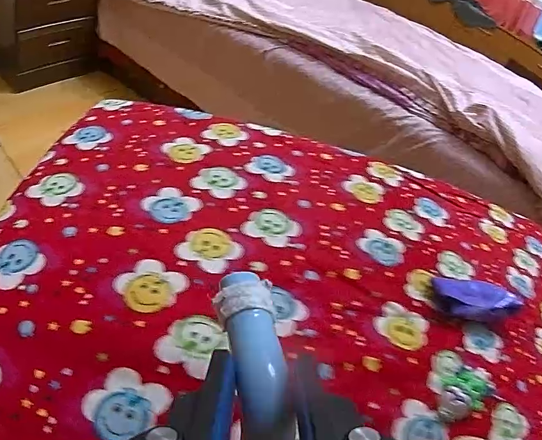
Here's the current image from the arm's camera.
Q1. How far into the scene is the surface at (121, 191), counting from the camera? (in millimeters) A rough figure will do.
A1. 268 millimeters

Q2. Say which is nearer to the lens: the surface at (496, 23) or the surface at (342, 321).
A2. the surface at (342, 321)

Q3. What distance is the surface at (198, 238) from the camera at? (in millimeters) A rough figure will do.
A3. 254 millimeters

